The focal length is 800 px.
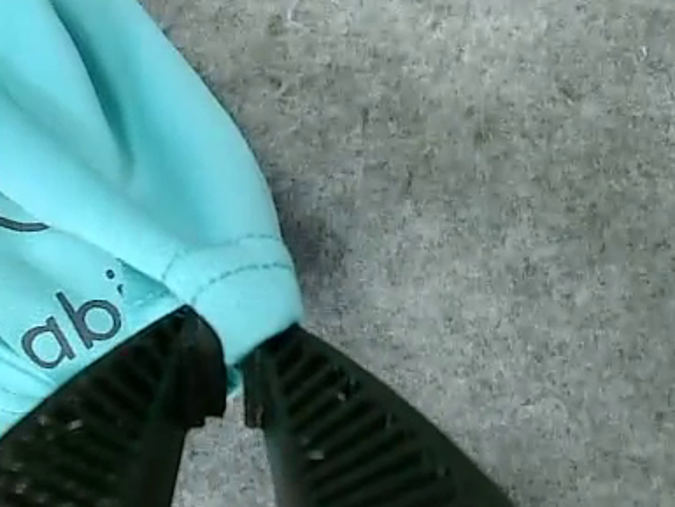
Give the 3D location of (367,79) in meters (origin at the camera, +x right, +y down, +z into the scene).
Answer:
(0.011, -0.065, 0.299)

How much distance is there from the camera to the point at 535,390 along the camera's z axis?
287mm

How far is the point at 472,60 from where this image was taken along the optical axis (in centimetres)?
30.0

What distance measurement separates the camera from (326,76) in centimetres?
29.9

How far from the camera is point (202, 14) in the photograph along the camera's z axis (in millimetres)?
301

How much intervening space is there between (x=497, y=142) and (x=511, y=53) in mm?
35

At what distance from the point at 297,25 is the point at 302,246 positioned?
8.6 cm

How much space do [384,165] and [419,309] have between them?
0.176 feet

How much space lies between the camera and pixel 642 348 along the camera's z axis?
28.8cm

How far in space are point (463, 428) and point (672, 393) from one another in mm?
70

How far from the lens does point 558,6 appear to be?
0.992 feet

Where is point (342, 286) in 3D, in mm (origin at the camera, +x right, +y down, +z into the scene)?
(2, 12, 290)

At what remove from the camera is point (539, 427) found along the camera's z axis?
0.935 feet

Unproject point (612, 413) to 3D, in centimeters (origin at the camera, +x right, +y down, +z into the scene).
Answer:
(9.2, 5.3, 28.6)

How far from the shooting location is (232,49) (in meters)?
0.30

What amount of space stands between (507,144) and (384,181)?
0.152ft

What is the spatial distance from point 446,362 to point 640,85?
0.406 feet

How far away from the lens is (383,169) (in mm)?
296
